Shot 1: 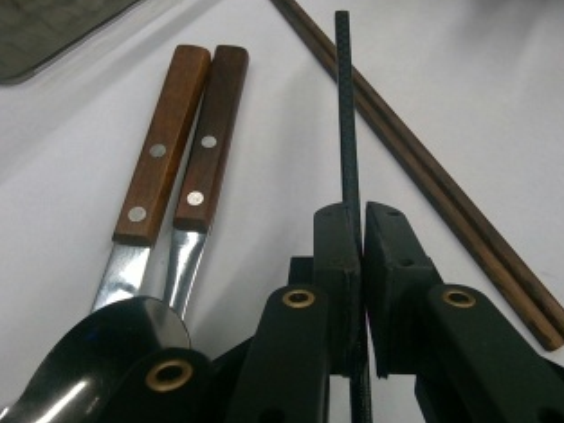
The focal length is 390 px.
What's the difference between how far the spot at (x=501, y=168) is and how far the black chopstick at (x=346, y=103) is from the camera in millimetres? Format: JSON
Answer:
{"answer_mm": 53}
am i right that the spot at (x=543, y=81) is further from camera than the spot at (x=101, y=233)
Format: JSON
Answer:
{"answer": true}
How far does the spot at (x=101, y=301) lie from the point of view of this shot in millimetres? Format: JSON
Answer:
{"answer_mm": 131}
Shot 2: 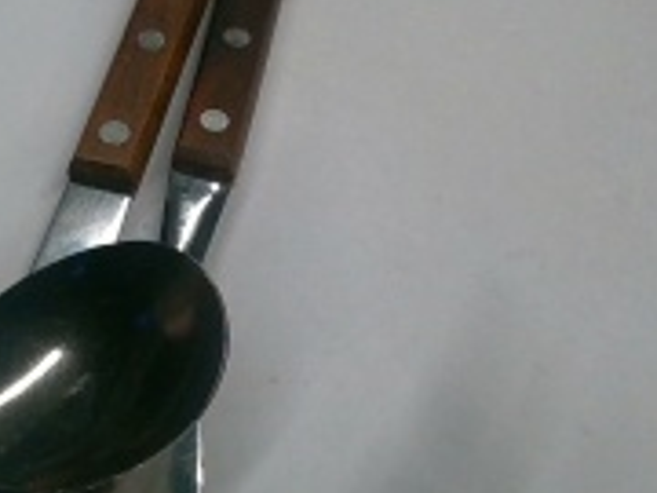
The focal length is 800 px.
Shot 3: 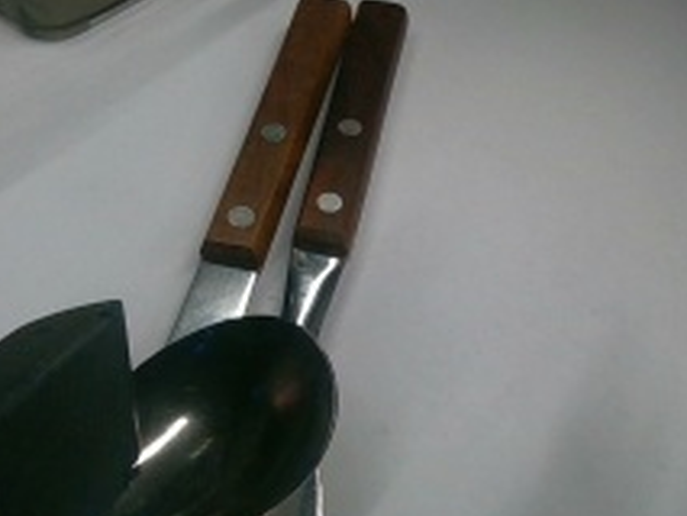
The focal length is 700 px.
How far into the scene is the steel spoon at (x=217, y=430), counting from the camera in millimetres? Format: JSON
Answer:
{"answer_mm": 117}
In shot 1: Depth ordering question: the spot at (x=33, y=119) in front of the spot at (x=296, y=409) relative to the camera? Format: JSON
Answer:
{"answer": false}
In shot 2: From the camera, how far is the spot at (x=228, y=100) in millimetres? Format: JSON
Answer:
{"answer_mm": 163}
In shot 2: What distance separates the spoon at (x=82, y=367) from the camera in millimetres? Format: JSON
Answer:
{"answer_mm": 115}
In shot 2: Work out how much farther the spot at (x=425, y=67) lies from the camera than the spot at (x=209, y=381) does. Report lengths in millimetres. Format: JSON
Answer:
{"answer_mm": 84}
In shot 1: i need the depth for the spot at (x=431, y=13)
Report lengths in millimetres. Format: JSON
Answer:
{"answer_mm": 237}
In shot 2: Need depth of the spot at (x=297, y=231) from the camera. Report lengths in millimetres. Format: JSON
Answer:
{"answer_mm": 159}
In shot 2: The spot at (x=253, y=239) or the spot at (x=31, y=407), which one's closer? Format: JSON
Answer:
{"answer": "spot at (x=31, y=407)"}
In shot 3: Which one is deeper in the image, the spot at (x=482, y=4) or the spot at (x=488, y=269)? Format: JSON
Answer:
{"answer": "spot at (x=482, y=4)"}
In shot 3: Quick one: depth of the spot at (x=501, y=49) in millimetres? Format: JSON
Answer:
{"answer_mm": 224}
